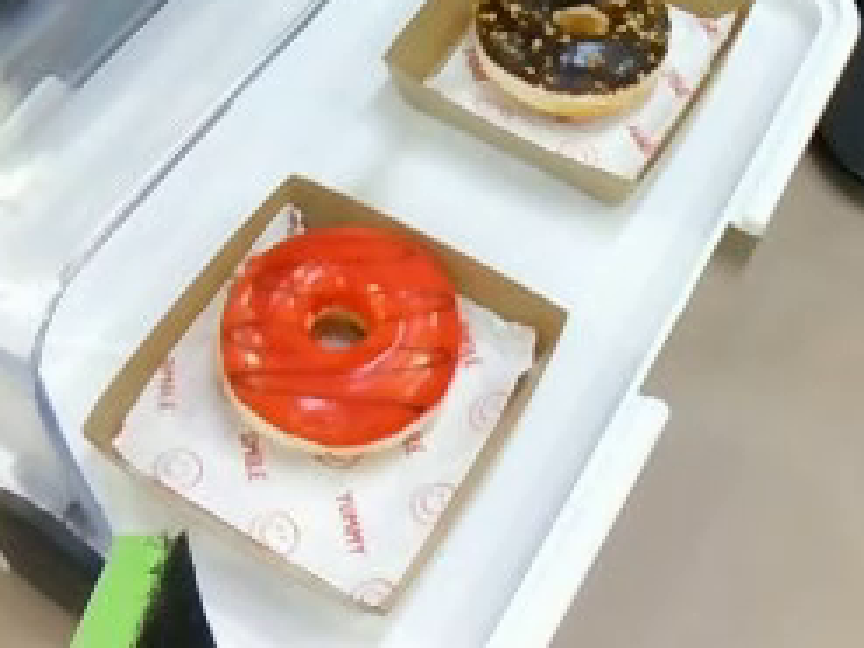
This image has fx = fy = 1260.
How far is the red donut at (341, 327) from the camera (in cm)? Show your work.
Real span ≈ 9.1 cm
Edges: (222, 341), (463, 341)
Apparent span = 463 - 222 = 241 px
Distance from the camera = focal length × real span / apparent span = 1260 × 9.1 / 241 = 47.6 cm
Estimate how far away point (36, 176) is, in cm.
45.7
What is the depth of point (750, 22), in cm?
61.7
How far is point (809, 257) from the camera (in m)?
0.56
